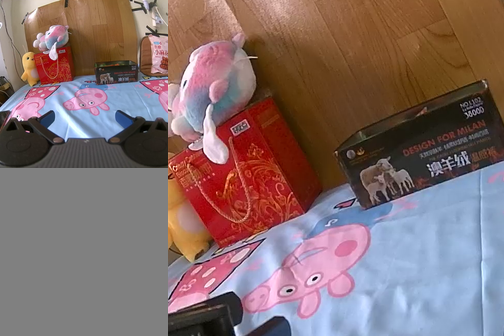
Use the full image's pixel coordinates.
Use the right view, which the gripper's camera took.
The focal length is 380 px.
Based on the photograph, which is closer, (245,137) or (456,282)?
(456,282)

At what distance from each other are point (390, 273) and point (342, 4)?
439 millimetres

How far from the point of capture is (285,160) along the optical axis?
24.67 inches

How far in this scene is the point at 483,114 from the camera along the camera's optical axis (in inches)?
15.48

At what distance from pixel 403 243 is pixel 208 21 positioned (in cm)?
56.5

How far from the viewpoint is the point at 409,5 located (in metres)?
0.540

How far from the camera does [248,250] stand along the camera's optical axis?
574 millimetres

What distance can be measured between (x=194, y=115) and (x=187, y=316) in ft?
1.596

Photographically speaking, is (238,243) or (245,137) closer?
(245,137)

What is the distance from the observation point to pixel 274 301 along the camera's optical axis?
365mm

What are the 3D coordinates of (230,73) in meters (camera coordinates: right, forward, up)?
(-0.167, 0.580, 0.151)

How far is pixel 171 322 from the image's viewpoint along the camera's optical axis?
0.460 ft

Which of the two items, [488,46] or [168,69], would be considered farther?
[168,69]

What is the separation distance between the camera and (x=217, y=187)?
640 millimetres

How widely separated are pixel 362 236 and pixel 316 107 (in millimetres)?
318

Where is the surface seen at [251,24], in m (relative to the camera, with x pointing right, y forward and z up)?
(-0.155, 0.642, 0.258)

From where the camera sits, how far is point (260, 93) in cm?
68.4

